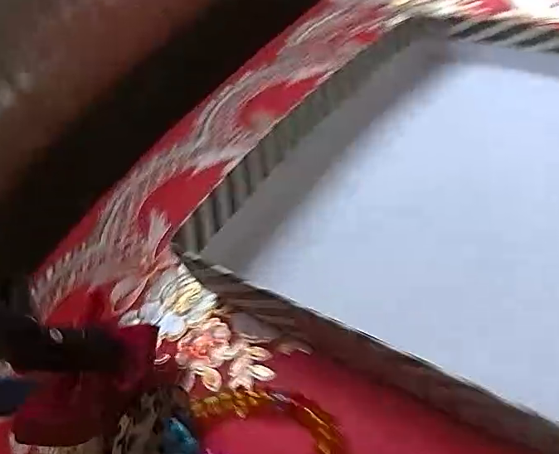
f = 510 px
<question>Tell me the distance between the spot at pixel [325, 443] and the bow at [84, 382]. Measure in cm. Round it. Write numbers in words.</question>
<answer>ten centimetres</answer>
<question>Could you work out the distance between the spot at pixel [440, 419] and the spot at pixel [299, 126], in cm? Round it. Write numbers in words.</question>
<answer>seventeen centimetres</answer>
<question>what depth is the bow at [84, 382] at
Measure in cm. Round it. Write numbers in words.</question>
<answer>nineteen centimetres</answer>
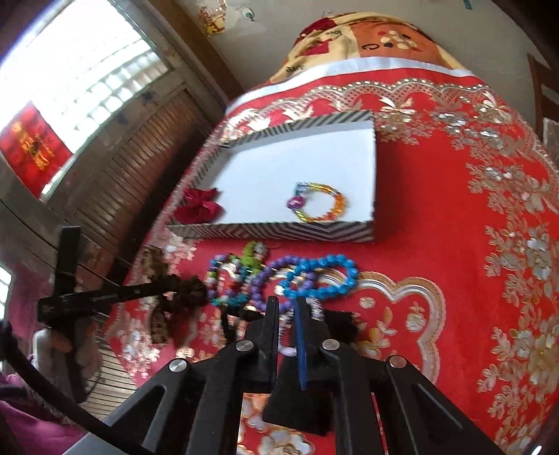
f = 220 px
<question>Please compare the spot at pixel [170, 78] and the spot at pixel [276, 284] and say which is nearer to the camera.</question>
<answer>the spot at pixel [276, 284]</answer>
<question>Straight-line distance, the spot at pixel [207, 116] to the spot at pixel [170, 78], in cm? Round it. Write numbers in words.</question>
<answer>twenty-four centimetres</answer>
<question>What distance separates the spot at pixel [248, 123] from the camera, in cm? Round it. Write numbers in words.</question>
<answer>forty-eight centimetres</answer>
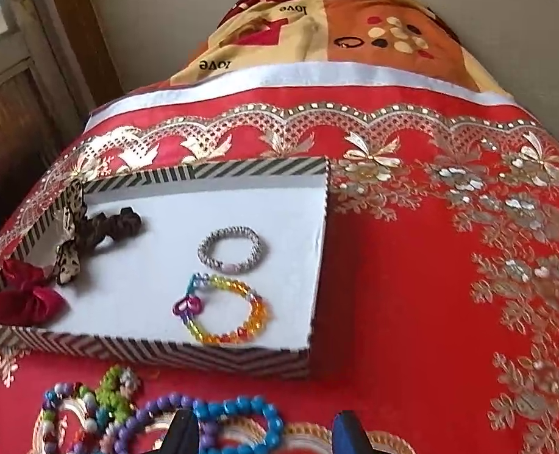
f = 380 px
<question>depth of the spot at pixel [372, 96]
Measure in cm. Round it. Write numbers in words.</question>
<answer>forty-nine centimetres</answer>
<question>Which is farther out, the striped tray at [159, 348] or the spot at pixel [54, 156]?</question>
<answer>the spot at pixel [54, 156]</answer>
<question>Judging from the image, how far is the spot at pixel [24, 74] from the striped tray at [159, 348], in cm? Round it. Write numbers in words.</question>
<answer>seventy-six centimetres</answer>
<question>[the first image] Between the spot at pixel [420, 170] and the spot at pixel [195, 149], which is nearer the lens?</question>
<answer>the spot at pixel [420, 170]</answer>
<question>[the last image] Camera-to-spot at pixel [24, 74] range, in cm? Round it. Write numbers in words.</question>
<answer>sixty-four centimetres</answer>
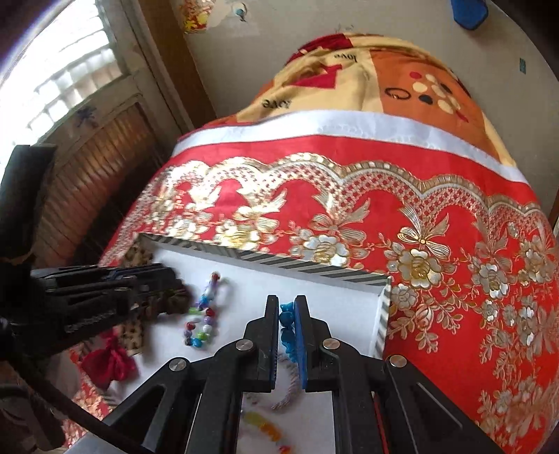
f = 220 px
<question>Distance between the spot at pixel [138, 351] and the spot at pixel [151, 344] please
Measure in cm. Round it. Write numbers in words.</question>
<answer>two centimetres</answer>
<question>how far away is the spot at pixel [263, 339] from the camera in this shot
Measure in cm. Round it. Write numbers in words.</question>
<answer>nine centimetres</answer>
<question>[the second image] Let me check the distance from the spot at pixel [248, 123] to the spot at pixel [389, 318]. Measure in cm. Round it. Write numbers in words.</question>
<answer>fifty-three centimetres</answer>
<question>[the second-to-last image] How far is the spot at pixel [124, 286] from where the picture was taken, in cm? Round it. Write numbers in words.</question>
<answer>thirty-two centimetres</answer>
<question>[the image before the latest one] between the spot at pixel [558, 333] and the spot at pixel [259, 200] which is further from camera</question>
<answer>the spot at pixel [259, 200]</answer>
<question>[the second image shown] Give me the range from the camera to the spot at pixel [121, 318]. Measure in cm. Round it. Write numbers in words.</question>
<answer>thirty-five centimetres</answer>
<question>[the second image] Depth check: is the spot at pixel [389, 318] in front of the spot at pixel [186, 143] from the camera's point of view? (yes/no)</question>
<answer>yes</answer>
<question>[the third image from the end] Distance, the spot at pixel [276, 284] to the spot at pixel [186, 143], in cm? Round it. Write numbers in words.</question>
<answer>sixty-nine centimetres</answer>
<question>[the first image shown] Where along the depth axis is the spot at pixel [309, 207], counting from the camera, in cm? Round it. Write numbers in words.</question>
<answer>twenty-seven centimetres</answer>
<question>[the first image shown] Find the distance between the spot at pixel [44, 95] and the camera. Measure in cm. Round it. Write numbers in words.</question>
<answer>forty-five centimetres</answer>
